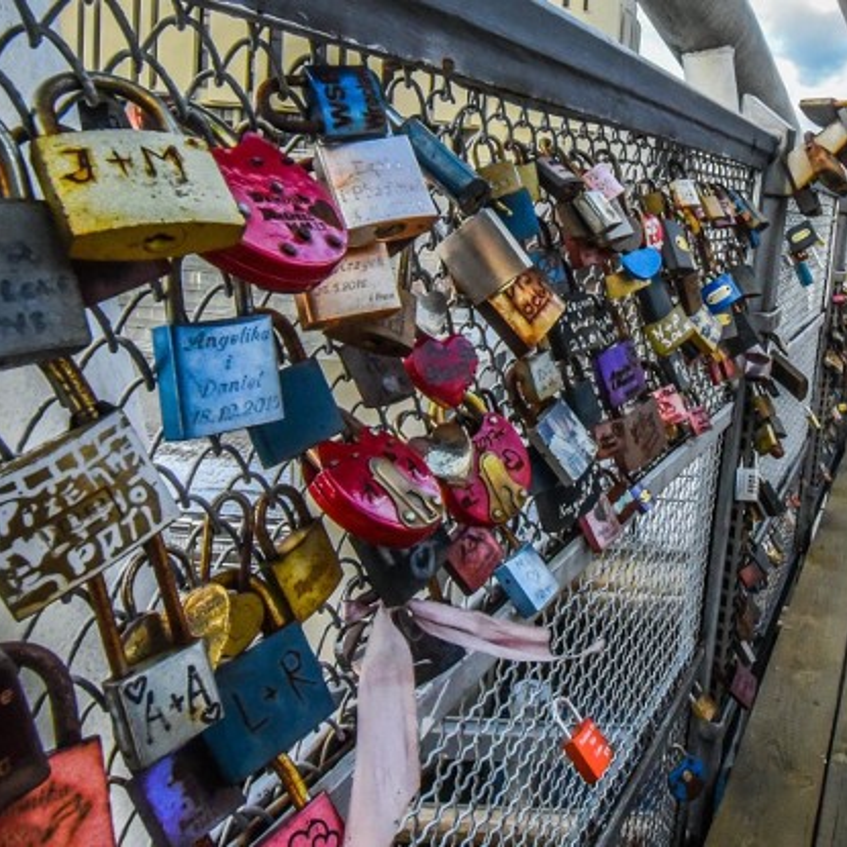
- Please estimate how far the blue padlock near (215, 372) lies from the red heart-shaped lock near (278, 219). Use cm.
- about 4.8cm
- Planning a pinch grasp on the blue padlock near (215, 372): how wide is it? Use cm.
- about 4.5cm
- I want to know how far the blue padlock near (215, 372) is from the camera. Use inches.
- about 12.6in
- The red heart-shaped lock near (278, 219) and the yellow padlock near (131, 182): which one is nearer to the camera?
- the yellow padlock
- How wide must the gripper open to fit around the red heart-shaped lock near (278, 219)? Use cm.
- about 4.8cm
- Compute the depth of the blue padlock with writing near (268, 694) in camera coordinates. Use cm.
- about 35.7cm
